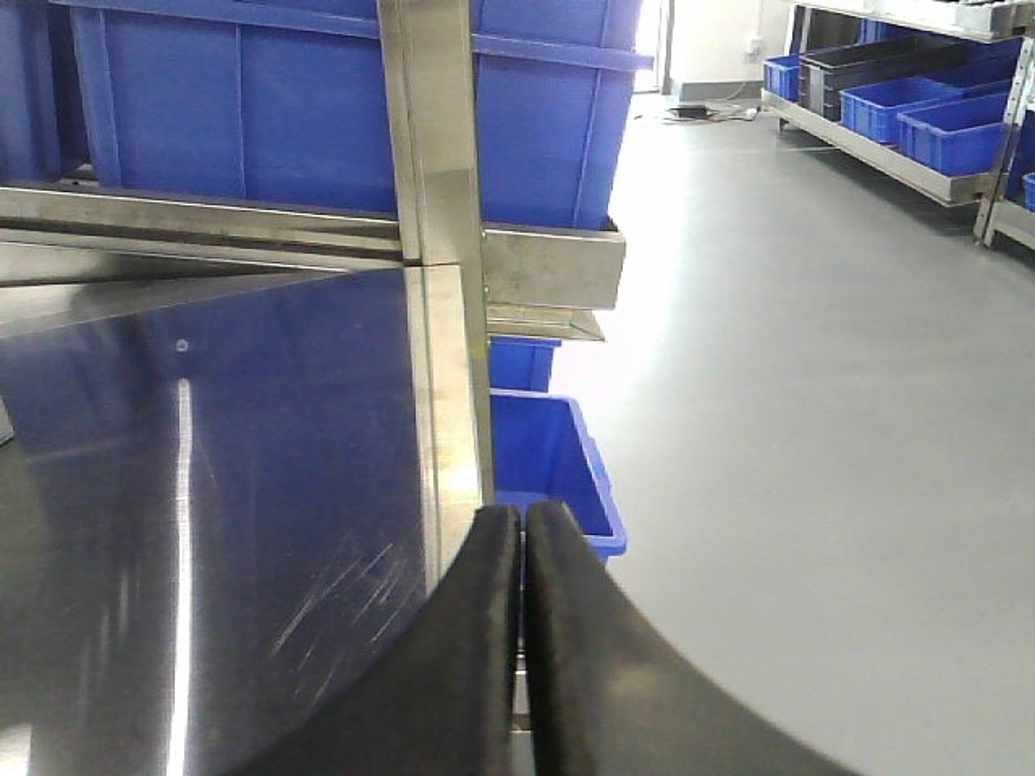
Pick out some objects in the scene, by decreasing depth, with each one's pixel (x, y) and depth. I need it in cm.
1. blue plastic bin: [872, 112]; 324.1 cm
2. blue plastic bin: [961, 138]; 275.0 cm
3. metal shelving rack: [1000, 214]; 271.9 cm
4. blue plastic bin: [544, 448]; 127.5 cm
5. blue plastic bin: [207, 97]; 65.3 cm
6. metal shelving rack: [468, 280]; 64.1 cm

